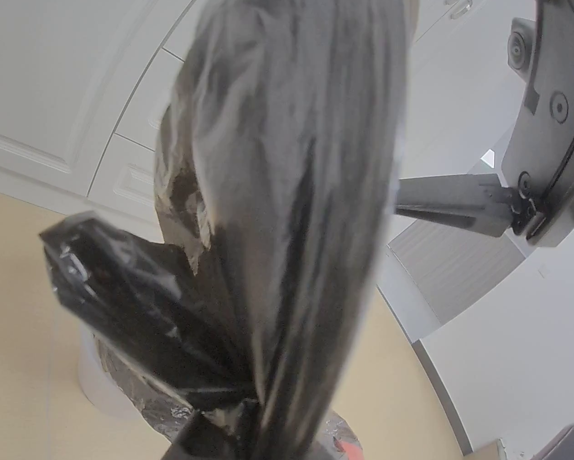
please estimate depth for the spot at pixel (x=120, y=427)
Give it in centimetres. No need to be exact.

It's about 25 cm away.

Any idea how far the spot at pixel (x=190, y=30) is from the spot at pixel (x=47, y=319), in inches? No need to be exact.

About 22 in, straight-line.

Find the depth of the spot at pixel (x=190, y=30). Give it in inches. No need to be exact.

Roughly 12 in from the viewpoint.

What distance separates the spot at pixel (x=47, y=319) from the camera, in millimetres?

The depth is 262 mm.

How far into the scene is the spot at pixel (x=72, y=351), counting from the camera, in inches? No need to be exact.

I'd say 11 in.

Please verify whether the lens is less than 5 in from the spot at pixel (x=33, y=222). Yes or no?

no

